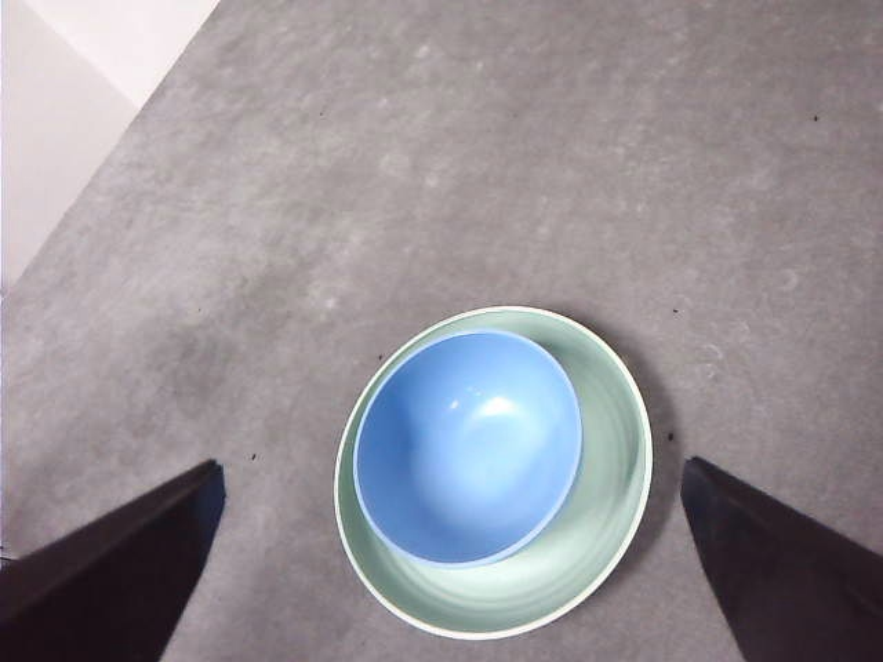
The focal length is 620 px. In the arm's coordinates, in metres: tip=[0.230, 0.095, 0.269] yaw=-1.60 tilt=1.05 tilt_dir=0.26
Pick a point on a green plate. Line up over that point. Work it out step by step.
Green plate: pixel (511, 596)
Spot straight below the gripper: (673, 651)
Offset right in the picture ≈ -0.080 m
Offset up in the picture ≈ 0.030 m
Picture right, in the arm's axes = (cos(yaw), sin(yaw)) = (cos(-1.60), sin(-1.60)) = (-0.029, -1.000)
Picture up, in the arm's axes = (-sin(yaw), cos(yaw)) = (1.000, -0.029)
Move = offset right * picture right + offset up * picture up = -0.080 * (-0.029, -1.000) + 0.030 * (1.000, -0.029) = (0.032, 0.079) m
Target = tip + move = (0.230, 0.095) + (0.032, 0.079) = (0.262, 0.174) m
Distance to move = sqrt(0.032^2 + 0.079^2) = 0.085 m
Already lined up (within 0.02 m)? 0.085 >= 0.02, so no
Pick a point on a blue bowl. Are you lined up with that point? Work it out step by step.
Blue bowl: pixel (471, 433)
Spot straight below the gripper: (673, 651)
Offset right in the picture ≈ -0.099 m
Offset up in the picture ≈ 0.128 m
Picture right, in the arm's axes = (cos(yaw), sin(yaw)) = (cos(-1.60), sin(-1.60)) = (-0.029, -1.000)
Picture up, in the arm's axes = (-sin(yaw), cos(yaw)) = (1.000, -0.029)
Move = offset right * picture right + offset up * picture up = -0.099 * (-0.029, -1.000) + 0.128 * (1.000, -0.029) = (0.131, 0.095) m
Target = tip + move = (0.230, 0.095) + (0.131, 0.095) = (0.361, 0.190) m
Distance to move = sqrt(0.131^2 + 0.095^2) = 0.162 m
Lined up (within 0.02 m)? 0.162 >= 0.02, so no
